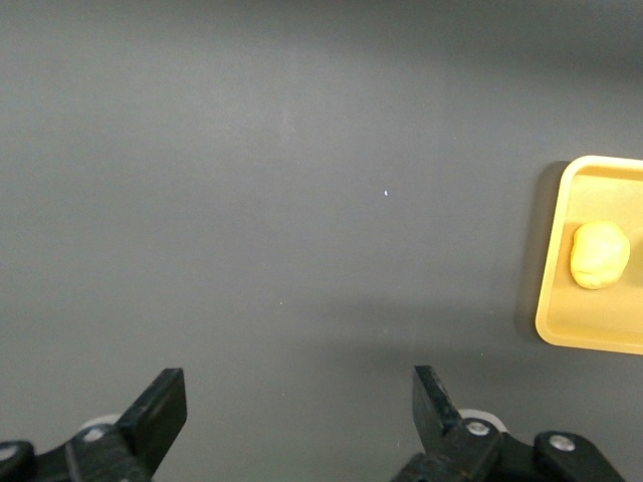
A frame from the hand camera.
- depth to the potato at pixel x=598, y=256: 19.9 inches.
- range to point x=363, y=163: 21.6 inches.
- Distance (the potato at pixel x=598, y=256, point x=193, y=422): 24.8 inches.
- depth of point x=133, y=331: 23.3 inches.
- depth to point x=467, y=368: 22.8 inches.
